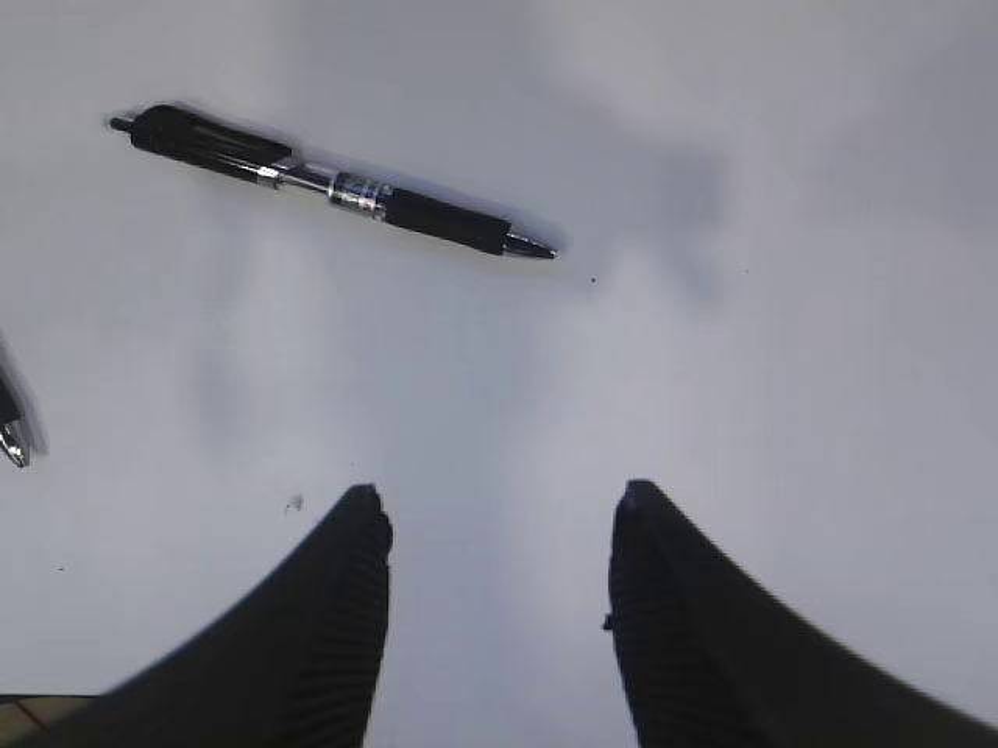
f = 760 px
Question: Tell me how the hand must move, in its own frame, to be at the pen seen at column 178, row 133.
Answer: left 9.6 centimetres; up 3.4 centimetres; forward 15.1 centimetres

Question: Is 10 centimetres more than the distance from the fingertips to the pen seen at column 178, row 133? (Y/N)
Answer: N

